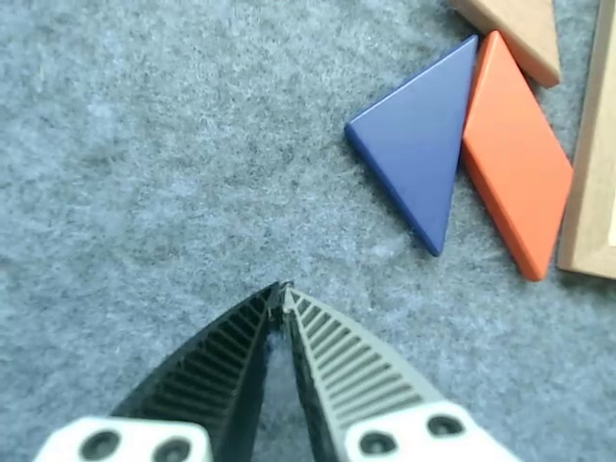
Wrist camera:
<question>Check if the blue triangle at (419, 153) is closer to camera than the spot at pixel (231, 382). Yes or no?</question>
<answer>No.</answer>
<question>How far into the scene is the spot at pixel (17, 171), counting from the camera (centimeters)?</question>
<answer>About 12.8 cm.</answer>
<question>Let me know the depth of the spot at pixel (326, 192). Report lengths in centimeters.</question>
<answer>About 13.2 cm.</answer>
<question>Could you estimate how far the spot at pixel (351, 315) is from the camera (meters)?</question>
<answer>About 0.131 m.</answer>
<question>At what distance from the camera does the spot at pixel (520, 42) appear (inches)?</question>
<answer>About 5.0 in.</answer>
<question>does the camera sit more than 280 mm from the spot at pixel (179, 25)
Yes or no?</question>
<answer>No.</answer>
